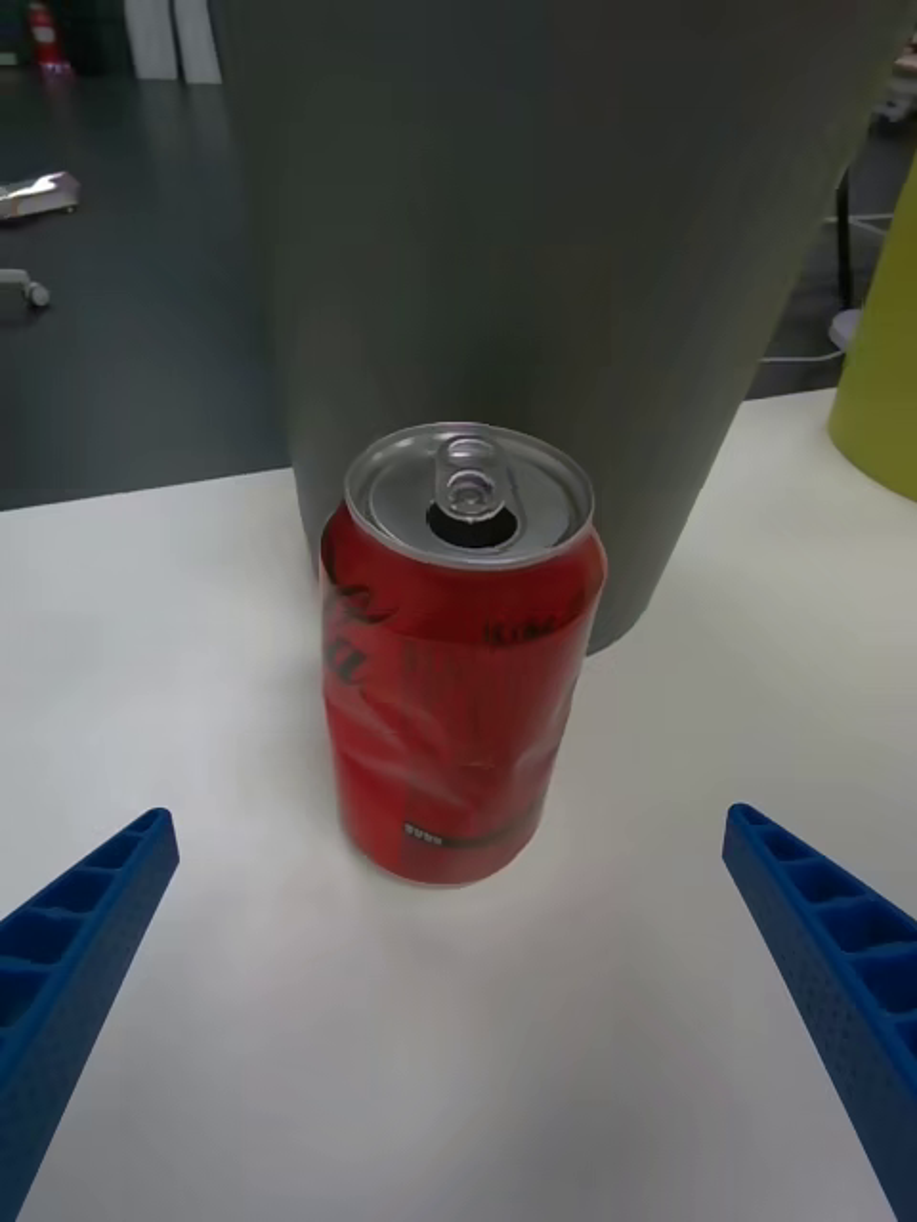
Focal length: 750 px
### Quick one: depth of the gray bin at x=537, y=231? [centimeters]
About 17.4 cm

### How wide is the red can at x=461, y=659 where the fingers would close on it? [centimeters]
About 6.1 cm

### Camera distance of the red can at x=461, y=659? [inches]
About 6.0 in

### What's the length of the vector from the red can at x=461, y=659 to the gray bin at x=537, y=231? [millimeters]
About 102 mm

